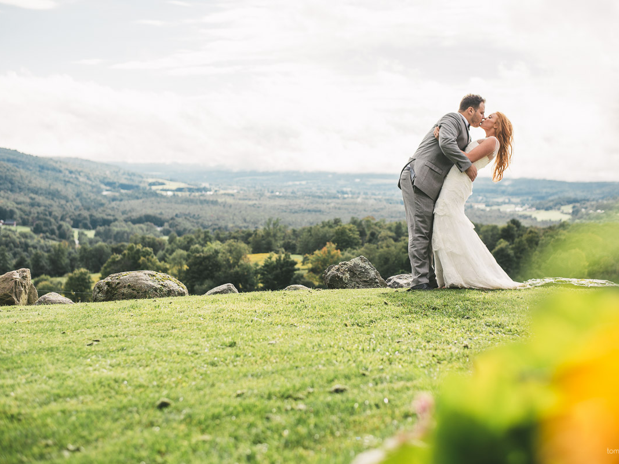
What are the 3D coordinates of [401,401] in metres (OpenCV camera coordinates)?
(0.94, 1.74, 4.35)

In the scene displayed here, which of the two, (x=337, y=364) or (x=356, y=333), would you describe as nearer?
(x=337, y=364)

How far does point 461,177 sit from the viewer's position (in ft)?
38.0

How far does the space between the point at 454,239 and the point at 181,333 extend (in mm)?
7213

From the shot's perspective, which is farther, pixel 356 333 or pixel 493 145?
pixel 493 145

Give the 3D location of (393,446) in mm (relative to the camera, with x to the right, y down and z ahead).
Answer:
(237, 606, 1198)

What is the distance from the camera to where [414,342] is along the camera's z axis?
6.73 meters

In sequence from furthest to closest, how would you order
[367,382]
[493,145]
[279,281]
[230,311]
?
1. [279,281]
2. [493,145]
3. [230,311]
4. [367,382]

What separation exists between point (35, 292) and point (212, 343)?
13.9 m

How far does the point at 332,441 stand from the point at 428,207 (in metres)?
8.94

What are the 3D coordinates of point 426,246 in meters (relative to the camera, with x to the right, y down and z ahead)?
(3.28, 0.41, 11.89)

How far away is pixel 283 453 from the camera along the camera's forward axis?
142 inches

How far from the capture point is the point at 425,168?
11604 mm

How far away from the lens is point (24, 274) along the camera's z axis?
54.9ft

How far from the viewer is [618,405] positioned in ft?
3.00

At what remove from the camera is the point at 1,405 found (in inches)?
183

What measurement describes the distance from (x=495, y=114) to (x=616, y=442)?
12375 mm

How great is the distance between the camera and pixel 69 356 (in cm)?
656

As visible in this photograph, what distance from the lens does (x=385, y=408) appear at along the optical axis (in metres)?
4.29

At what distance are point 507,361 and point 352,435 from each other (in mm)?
3053

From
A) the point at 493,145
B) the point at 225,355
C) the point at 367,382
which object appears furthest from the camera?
the point at 493,145

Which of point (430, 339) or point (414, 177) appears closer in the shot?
point (430, 339)

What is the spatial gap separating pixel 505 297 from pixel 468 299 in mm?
902
